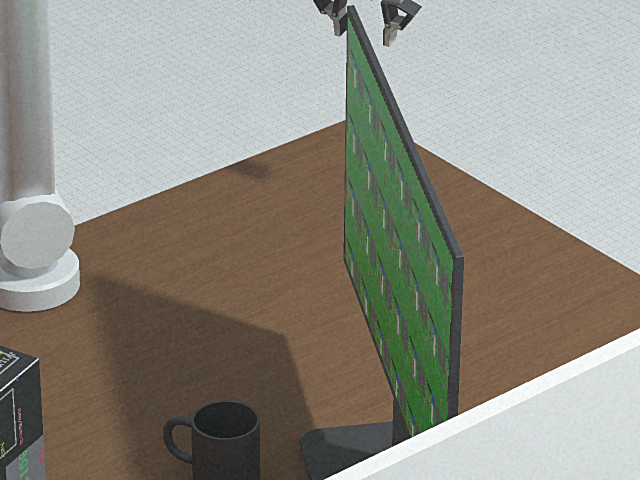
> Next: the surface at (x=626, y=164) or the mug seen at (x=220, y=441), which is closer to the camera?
The mug seen at (x=220, y=441).
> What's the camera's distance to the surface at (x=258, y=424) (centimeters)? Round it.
Approx. 293 centimetres.
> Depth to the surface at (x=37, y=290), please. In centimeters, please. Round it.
Approx. 325 centimetres.
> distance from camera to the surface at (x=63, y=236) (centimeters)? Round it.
Approx. 324 centimetres.
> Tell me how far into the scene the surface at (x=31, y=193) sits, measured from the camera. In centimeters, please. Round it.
Approx. 321 centimetres.
